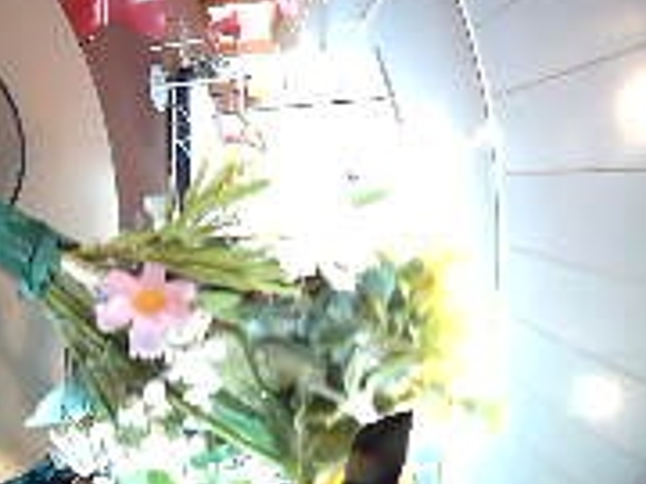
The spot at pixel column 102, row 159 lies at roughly 540 millimeters from the camera.
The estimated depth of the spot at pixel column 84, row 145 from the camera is 460 millimeters.
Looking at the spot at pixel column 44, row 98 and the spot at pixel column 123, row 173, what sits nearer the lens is the spot at pixel column 44, row 98.
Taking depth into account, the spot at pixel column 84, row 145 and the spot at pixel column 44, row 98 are 164 millimeters apart.
